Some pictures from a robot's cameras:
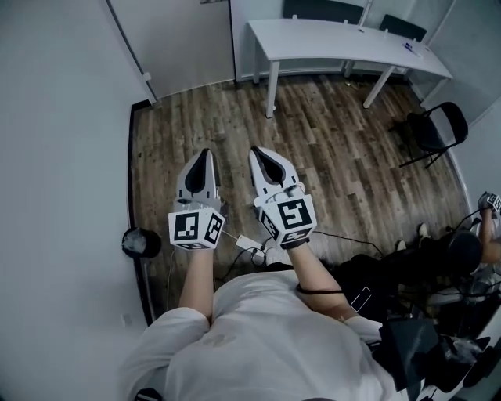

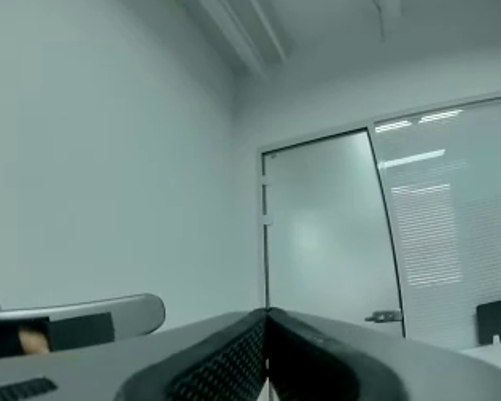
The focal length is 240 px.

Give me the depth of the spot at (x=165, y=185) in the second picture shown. Maybe 1.39 metres.
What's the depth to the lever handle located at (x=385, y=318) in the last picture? Its depth is about 1.26 metres.
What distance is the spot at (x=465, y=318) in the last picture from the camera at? That's 1.02 metres.
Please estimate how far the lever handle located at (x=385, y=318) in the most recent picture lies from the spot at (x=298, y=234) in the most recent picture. Around 0.81 metres, point to point.
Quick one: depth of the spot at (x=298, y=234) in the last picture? About 1.71 metres.
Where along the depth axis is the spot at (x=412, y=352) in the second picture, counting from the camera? The depth is 0.07 metres.
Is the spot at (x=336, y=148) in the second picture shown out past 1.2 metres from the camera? Yes.
